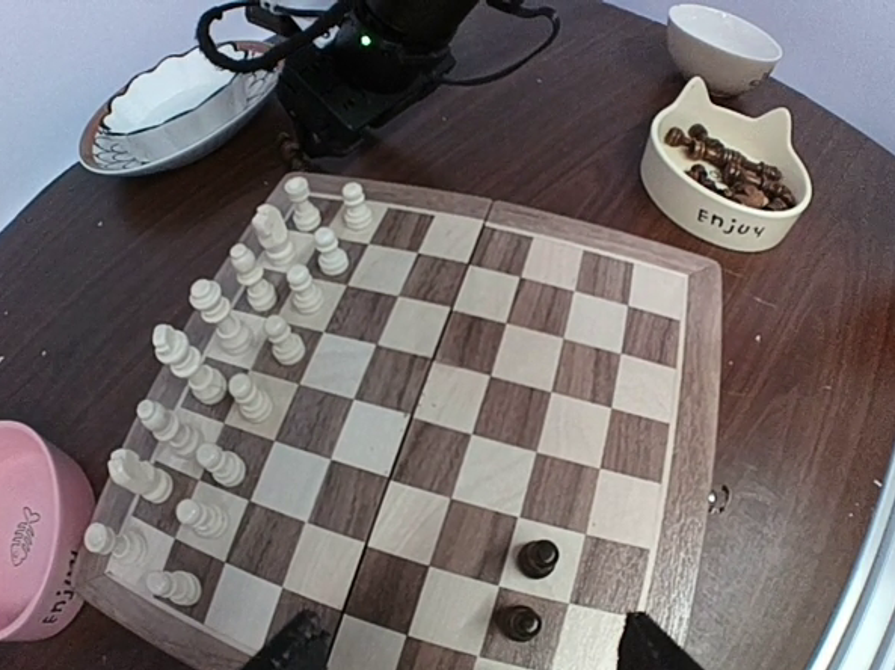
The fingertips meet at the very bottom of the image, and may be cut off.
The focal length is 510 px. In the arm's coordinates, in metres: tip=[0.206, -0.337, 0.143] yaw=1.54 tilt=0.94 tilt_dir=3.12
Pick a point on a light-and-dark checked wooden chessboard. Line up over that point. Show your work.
Light-and-dark checked wooden chessboard: pixel (503, 388)
Spot straight below the gripper: (472, 639)
Gap right in the picture ≈ 0.013 m
Gap up in the picture ≈ 0.112 m
Picture right, in the arm's axes = (cos(yaw), sin(yaw)) = (cos(1.54), sin(1.54)) = (0.031, 1.000)
Picture up, in the arm's axes = (-sin(yaw), cos(yaw)) = (-1.000, 0.031)
Move = gap right · picture right + gap up · picture up = 0.013 · (0.031, 1.000) + 0.112 · (-1.000, 0.031) = (-0.112, 0.016) m
New position = tip + move = (0.206, -0.337) + (-0.112, 0.016) = (0.094, -0.321) m
Length of the move = √((-0.112)² + 0.016²) = 0.113 m
Lined up to begin with (within 0.02 m)? 0.113 ≥ 0.02, so no
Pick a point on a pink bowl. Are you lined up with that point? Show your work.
Pink bowl: pixel (33, 501)
Spot straight below the gripper: (472, 639)
Gap right in the picture ≈ -0.260 m
Gap up in the picture ≈ 0.041 m
Picture right, in the arm's axes = (cos(yaw), sin(yaw)) = (cos(1.54), sin(1.54)) = (0.031, 1.000)
Picture up, in the arm's axes = (-sin(yaw), cos(yaw)) = (-1.000, 0.031)
Move = gap right · picture right + gap up · picture up = -0.260 · (0.031, 1.000) + 0.041 · (-1.000, 0.031) = (-0.049, -0.259) m
New position = tip + move = (0.206, -0.337) + (-0.049, -0.259) = (0.157, -0.596) m
Length of the move = √((-0.049)² + (-0.259)²) = 0.264 m
Lined up (within 0.02 m)? 0.264 ≥ 0.02, so no
